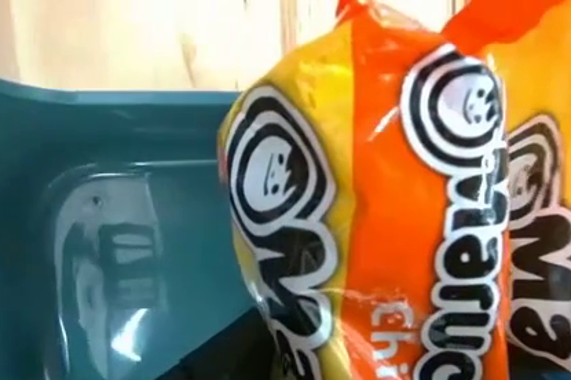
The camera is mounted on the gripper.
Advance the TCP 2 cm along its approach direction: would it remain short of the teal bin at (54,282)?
yes
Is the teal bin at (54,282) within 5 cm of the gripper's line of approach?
no
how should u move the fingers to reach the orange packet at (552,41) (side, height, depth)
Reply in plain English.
3.0 cm right, 6.2 cm up and 1.3 cm back to reach the orange packet at (552,41).
